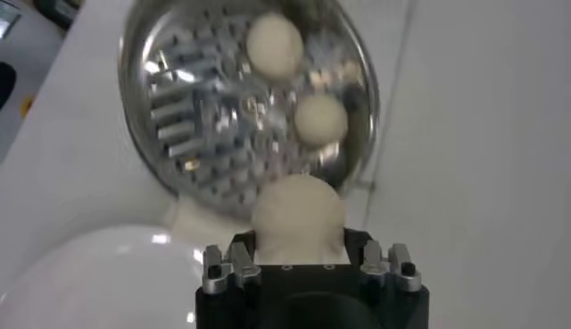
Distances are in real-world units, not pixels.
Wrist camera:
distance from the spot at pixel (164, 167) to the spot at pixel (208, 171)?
51 millimetres.

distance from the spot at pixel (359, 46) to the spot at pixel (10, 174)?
491 millimetres.

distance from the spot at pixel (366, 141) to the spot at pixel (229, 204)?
182 millimetres.

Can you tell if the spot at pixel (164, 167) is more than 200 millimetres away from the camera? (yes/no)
Yes.

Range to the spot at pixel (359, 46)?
373 millimetres.

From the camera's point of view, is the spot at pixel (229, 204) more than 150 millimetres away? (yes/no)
Yes.

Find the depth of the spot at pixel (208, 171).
355 millimetres.

